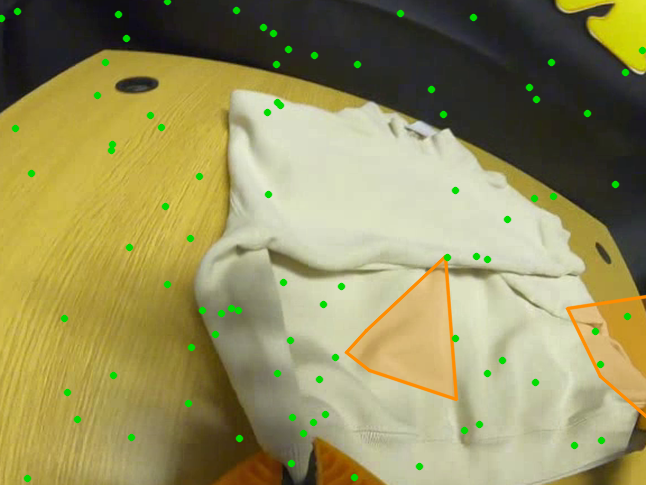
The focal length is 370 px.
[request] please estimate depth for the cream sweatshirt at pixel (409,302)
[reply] 25 centimetres.
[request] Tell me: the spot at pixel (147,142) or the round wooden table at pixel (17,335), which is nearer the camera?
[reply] The round wooden table at pixel (17,335).
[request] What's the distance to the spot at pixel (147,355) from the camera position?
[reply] 18 centimetres.
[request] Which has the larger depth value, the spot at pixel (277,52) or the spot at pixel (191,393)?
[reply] The spot at pixel (277,52).
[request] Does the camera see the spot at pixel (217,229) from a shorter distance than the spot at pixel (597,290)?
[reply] Yes.
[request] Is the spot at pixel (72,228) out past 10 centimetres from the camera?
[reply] Yes.
